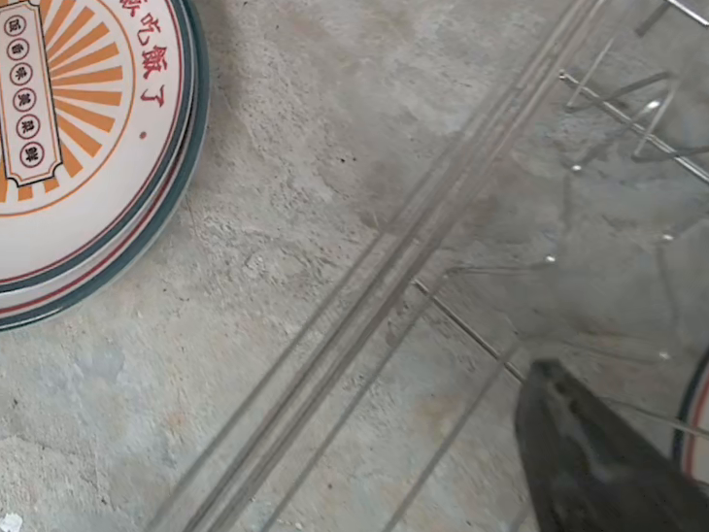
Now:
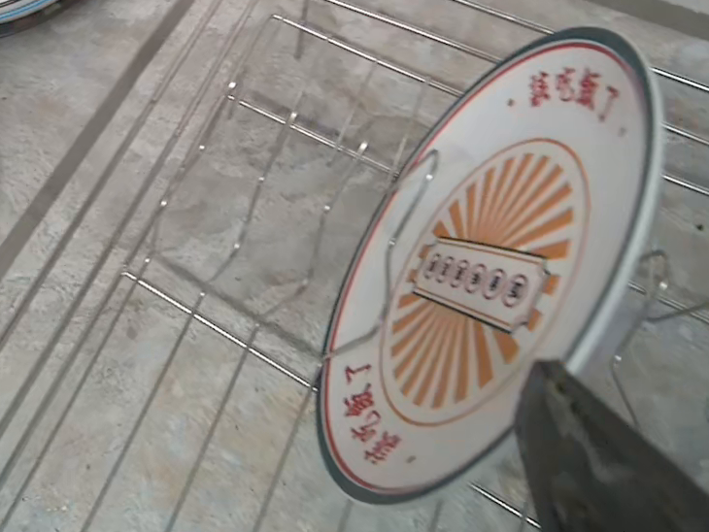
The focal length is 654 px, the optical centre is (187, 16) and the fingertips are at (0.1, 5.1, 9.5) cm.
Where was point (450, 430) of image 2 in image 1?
out of view
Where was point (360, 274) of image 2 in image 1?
out of view
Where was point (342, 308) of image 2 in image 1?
[702, 401]
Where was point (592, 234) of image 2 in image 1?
out of view
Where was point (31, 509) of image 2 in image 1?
[260, 514]
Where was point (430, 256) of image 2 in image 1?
out of view
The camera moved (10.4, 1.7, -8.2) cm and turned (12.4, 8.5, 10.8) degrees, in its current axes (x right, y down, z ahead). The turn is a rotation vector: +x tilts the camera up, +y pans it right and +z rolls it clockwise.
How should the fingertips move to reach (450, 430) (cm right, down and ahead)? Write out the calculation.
Match in image 1: out of view, so can't triangulate
Estimated depth ≈ 20.7 cm
Right of the camera ≈ 8.3 cm
Down from the camera ≈ 12.2 cm
From the fingertips = (right, down, depth) - fingertips = (8.3, 12.2, 20.7) - (0.1, 5.1, 9.5) = (8.2, 7.1, 11.2) cm
Between the fingers? no
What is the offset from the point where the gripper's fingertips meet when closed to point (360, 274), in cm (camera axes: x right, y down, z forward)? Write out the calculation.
Match in image 1: out of view, so can't triangulate
Estimated depth ≈ 31.7 cm
Right of the camera ≈ 8.4 cm
Down from the camera ≈ 11.6 cm
From the fingertips = (right, down, depth) - fingertips = (8.4, 11.6, 31.7) - (0.1, 5.1, 9.5) = (8.3, 6.5, 22.2) cm
Between the fingers? no
